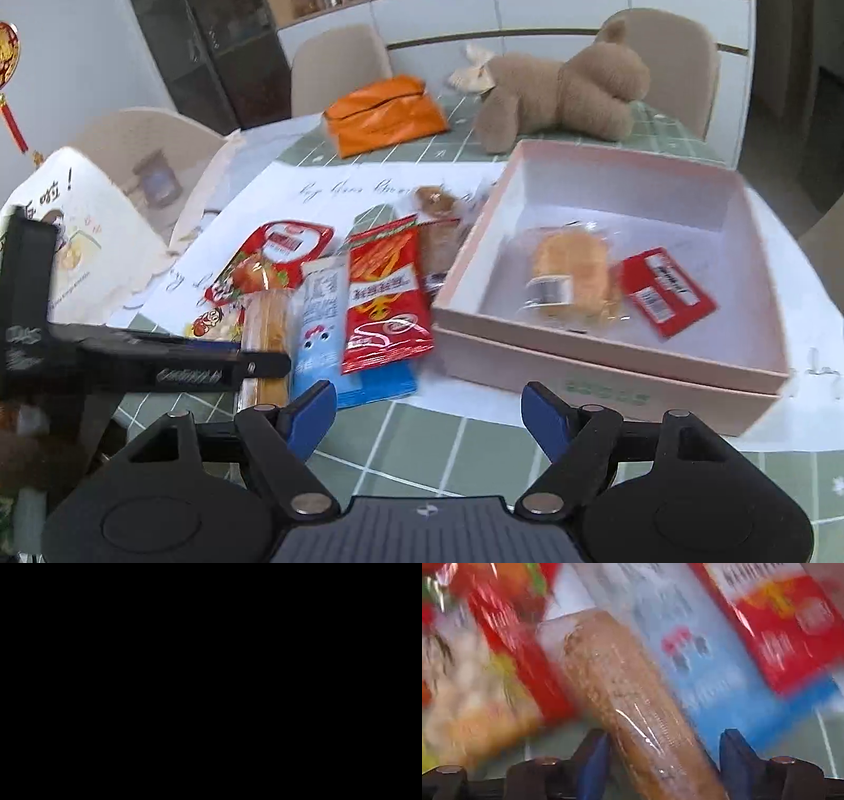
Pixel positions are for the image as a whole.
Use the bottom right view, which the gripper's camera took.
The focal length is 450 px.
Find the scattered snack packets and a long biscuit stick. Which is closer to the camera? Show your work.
Scattered snack packets: at (755, 580), depth: about 22.4 cm
Long biscuit stick: at (641, 724), depth: about 14.9 cm
Depths: 14.9 < 22.4
Answer: long biscuit stick
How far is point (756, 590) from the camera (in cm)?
22.2
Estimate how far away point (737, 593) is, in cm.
21.8
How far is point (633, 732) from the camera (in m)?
0.15
